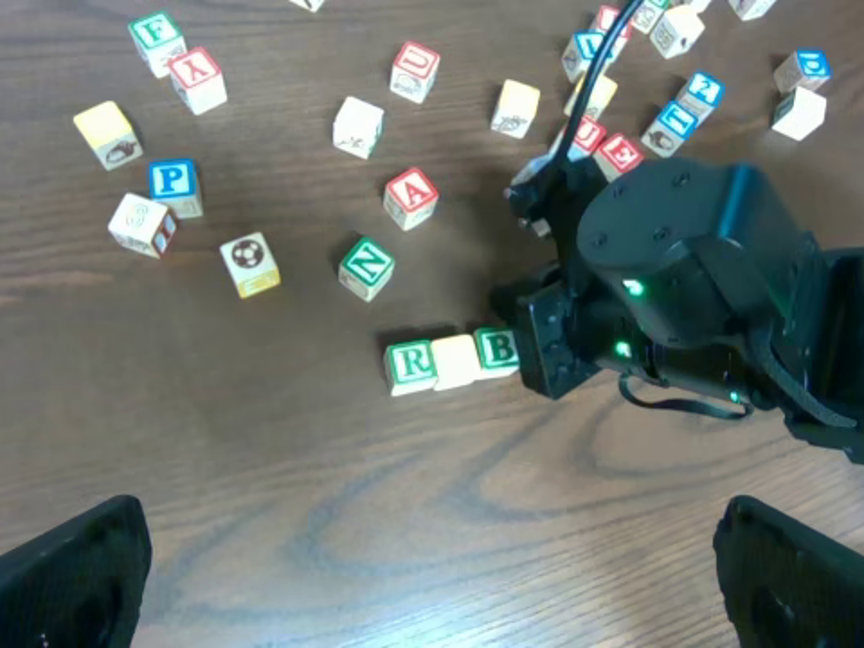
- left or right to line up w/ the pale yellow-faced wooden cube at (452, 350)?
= right
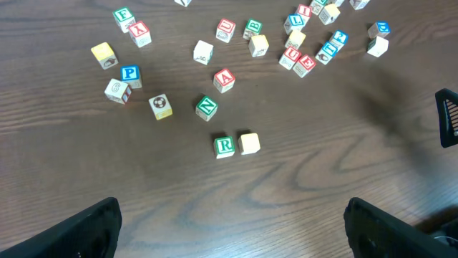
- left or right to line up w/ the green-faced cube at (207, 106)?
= left
